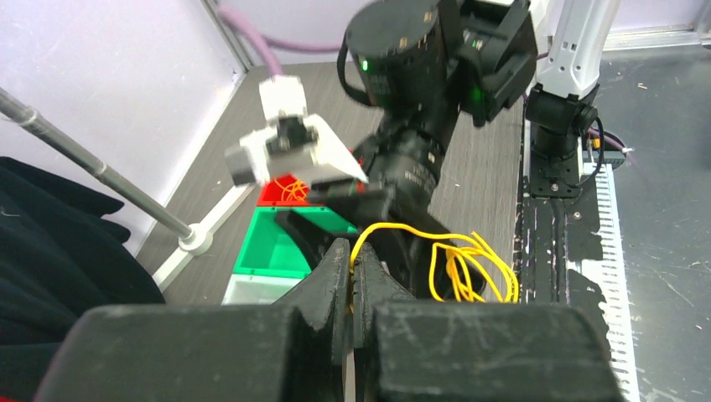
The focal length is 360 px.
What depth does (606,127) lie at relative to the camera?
603mm

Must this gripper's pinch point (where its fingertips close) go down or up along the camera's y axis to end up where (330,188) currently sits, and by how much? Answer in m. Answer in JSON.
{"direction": "up", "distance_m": 0.027}

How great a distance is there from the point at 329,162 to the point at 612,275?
1.536 ft

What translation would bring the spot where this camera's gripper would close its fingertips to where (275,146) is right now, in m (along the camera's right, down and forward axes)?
(-0.039, -0.047, 0.037)

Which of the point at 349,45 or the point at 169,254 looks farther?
the point at 169,254

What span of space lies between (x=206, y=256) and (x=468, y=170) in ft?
1.661

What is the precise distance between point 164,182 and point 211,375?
0.886 meters

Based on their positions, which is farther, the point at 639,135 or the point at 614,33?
the point at 614,33

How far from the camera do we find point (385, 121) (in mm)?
259

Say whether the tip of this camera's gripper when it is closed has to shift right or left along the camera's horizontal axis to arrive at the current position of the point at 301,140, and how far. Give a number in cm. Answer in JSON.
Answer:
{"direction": "left", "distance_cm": 2.6}

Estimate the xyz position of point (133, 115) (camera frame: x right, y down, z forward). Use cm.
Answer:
(-45.1, -18.0, 73.1)

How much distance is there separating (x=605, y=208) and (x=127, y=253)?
0.747 meters

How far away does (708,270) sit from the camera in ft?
1.485

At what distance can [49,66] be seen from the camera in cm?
59.3

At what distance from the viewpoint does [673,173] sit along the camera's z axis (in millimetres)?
531

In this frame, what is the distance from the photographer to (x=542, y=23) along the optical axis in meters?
0.283

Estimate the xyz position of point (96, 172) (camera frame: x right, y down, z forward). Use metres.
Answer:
(-0.345, -0.042, 0.479)

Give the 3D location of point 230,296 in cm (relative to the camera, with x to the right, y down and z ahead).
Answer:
(-18.5, 13.7, 53.4)

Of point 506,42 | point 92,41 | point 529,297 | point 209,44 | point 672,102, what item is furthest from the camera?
point 209,44

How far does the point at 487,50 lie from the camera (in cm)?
26.1

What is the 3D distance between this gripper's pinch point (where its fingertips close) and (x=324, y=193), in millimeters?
86

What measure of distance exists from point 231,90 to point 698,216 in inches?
38.70

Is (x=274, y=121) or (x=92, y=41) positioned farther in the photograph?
(x=92, y=41)

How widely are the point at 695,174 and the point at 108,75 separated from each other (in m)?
0.996

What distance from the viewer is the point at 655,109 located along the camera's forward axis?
598 mm

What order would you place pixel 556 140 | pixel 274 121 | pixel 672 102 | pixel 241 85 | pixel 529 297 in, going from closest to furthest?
pixel 274 121 < pixel 529 297 < pixel 556 140 < pixel 672 102 < pixel 241 85

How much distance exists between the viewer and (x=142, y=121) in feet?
2.468
